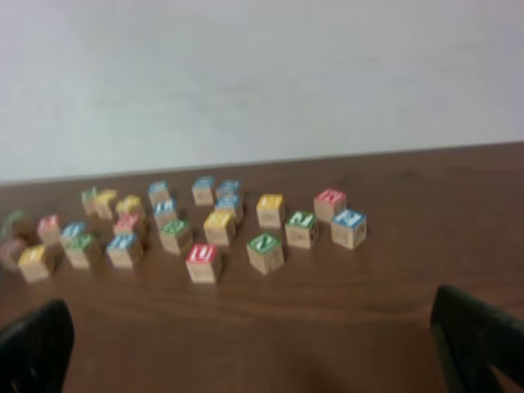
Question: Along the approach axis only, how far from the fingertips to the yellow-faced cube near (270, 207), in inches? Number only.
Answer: 13.2

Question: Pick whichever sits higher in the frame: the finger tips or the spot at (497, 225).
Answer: the spot at (497, 225)

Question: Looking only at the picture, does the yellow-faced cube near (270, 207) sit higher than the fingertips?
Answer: yep

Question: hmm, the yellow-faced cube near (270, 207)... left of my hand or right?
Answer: right

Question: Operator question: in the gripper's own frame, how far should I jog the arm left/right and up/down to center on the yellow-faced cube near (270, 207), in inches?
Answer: right: 1.3 and down: 5.2

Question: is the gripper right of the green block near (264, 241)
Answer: nope

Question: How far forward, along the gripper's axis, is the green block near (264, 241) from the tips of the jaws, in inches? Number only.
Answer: 10.5

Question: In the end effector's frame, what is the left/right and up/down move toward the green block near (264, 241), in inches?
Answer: right: 0.9 and down: 5.6

